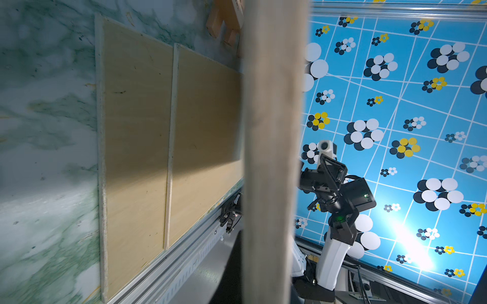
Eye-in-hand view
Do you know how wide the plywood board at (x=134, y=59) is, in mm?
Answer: 86 millimetres
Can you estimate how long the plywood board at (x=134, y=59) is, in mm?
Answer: 300 millimetres
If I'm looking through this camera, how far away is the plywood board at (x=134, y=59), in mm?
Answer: 182 millimetres
